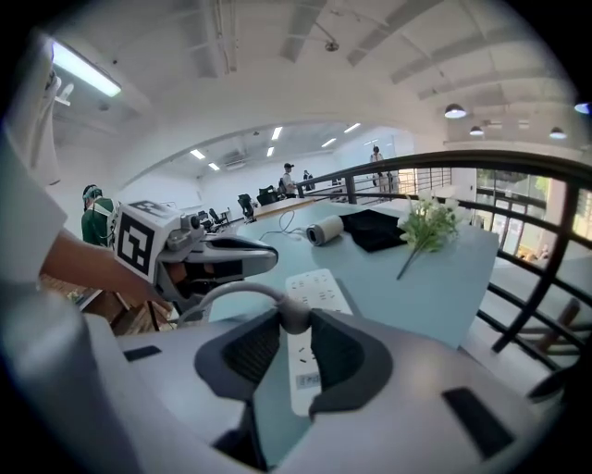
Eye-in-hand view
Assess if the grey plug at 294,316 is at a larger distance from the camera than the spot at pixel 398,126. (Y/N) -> N
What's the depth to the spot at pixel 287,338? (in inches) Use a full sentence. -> The range from the camera to the spot at pixel 287,338 is 6.8 inches.
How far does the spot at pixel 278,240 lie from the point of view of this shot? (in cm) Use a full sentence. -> In this image, the depth of the spot at pixel 278,240 is roughly 57.9 centimetres.
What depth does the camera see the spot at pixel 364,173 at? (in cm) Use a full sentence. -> Measured from the camera, the spot at pixel 364,173 is 96.0 centimetres away.
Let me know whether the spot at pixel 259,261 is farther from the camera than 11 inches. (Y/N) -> N
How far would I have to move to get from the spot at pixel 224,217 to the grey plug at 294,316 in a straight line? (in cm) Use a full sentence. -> distance from the spot at pixel 224,217 to the grey plug at 294,316 is roughly 659.9 centimetres
